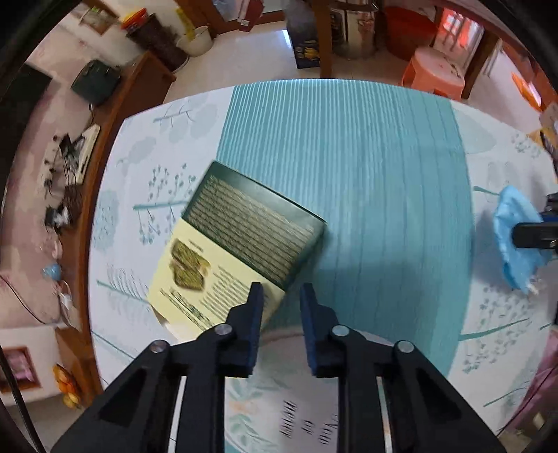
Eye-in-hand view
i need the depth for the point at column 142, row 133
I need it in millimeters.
215 mm.
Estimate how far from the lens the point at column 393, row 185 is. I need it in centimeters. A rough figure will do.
14 cm.
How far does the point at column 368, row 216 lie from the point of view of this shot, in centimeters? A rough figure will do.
14 cm.
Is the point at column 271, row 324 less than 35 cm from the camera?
Yep.
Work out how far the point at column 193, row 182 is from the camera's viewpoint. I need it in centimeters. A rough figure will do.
18 cm.
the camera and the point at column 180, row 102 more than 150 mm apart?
Yep.
